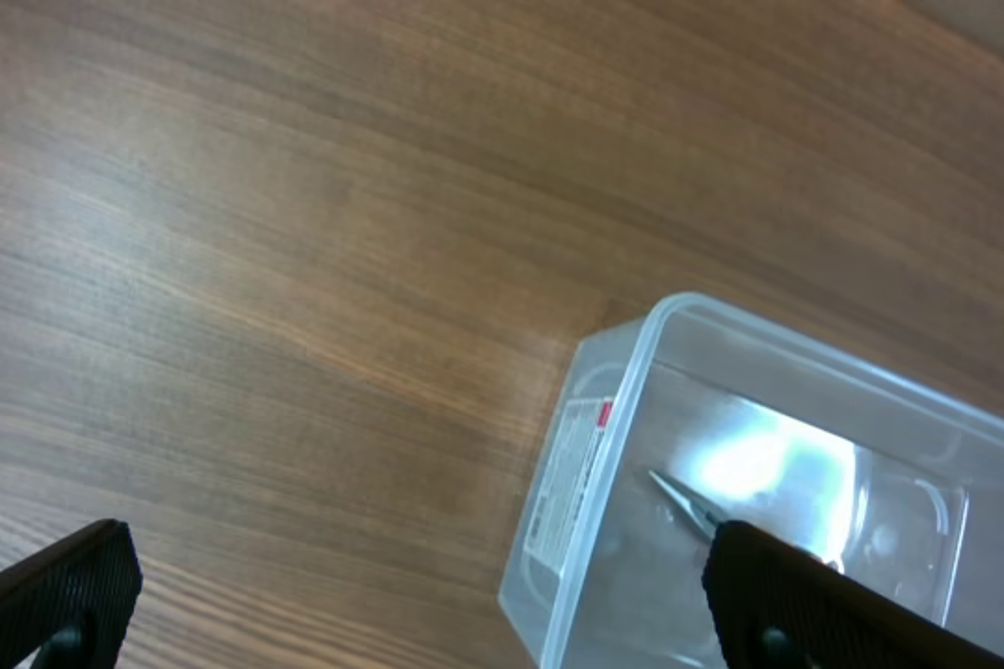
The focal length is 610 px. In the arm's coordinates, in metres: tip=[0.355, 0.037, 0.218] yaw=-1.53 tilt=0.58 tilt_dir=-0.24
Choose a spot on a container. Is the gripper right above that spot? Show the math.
Container: pixel (837, 454)
Where the gripper would land: (345, 443)
Error right in the image ≈ 0.309 m
Error up in the image ≈ -0.009 m
Image right, in the arm's axes = (cos(yaw), sin(yaw)) = (cos(-1.53), sin(-1.53)) = (0.041, -0.999)
Image up, in the arm's axes = (-sin(yaw), cos(yaw)) = (0.999, 0.041)
Move = error right * image right + error up * image up = 0.309 * (0.041, -0.999) + (-0.009) * (0.999, 0.041) = (0.004, -0.309) m
Goal = tip + move = (0.355, 0.037) + (0.004, -0.309) = (0.359, -0.272) m
Length of the move = sqrt(0.004^2 + (-0.309)^2) = 0.309 m
Lined up (within 0.02 m)? 0.309 >= 0.02, so no
